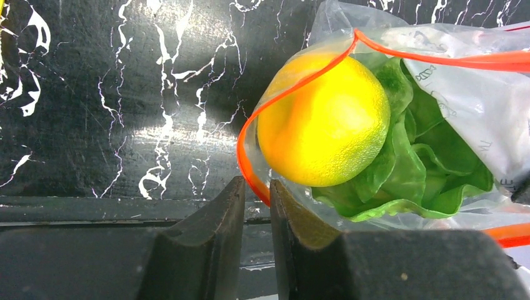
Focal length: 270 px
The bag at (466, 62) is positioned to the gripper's right.
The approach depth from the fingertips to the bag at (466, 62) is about 0.8 cm.
